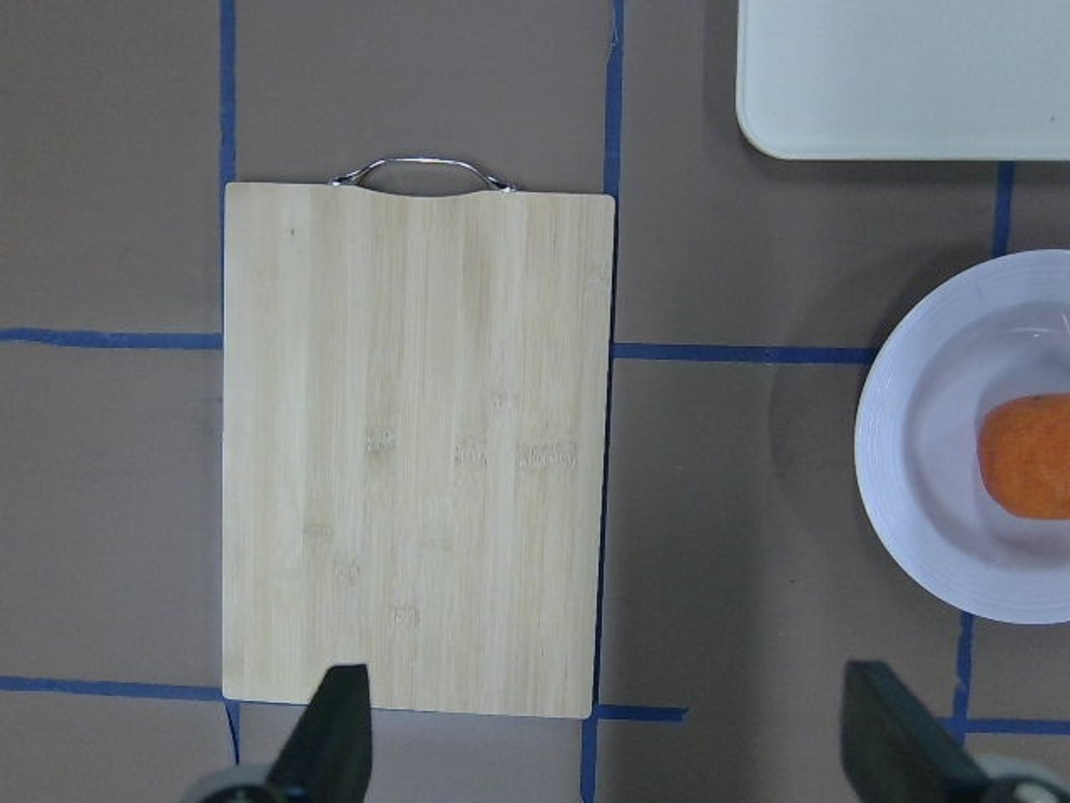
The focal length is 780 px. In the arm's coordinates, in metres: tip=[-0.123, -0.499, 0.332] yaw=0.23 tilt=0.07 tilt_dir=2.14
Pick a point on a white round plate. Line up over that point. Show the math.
White round plate: pixel (982, 343)
Where the gripper would land: (576, 472)
Offset right in the picture: about 0.245 m
Offset up in the picture: about 0.076 m
Picture right, in the arm's axes = (cos(yaw), sin(yaw)) = (cos(0.23), sin(0.23)) = (0.974, 0.228)
Picture up, in the arm's axes = (-sin(yaw), cos(yaw)) = (-0.228, 0.974)
Move = offset right * picture right + offset up * picture up = 0.245 * (0.974, 0.228) + 0.076 * (-0.228, 0.974) = (0.221, 0.130) m
New position = tip + move = (-0.123, -0.499) + (0.221, 0.130) = (0.098, -0.369) m
Distance to move = sqrt(0.221^2 + 0.130^2) = 0.256 m
Already lined up (within 0.02 m)? 0.256 >= 0.02, so no
